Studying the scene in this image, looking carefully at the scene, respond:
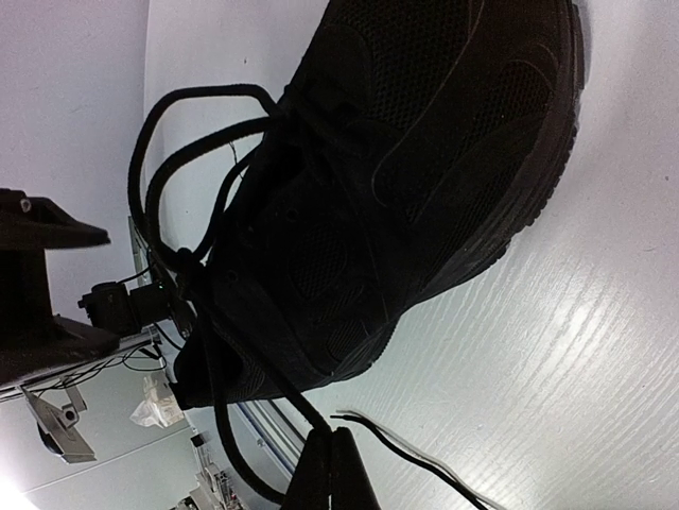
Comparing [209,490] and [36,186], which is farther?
[209,490]

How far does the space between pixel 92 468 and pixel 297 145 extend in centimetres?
201.4

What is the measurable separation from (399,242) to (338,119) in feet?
0.138

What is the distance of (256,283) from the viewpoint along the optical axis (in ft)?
0.412

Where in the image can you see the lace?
(301, 405)

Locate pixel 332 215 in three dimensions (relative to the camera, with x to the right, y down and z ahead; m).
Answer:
(0.000, -0.012, 0.112)

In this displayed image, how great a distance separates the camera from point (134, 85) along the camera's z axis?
48.8 cm

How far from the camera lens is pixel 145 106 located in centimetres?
50.7

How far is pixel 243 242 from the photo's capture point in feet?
0.398

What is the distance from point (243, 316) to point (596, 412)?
159mm

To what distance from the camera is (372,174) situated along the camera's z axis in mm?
102

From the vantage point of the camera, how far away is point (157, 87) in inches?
17.40

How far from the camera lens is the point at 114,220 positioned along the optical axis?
59.7cm

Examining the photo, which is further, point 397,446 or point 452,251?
point 397,446

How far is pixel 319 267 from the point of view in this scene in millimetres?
122

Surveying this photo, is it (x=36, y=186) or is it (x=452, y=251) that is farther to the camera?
(x=36, y=186)

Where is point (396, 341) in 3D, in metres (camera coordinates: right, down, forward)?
(0.038, 0.051, 0.213)

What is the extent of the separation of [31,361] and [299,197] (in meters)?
0.138
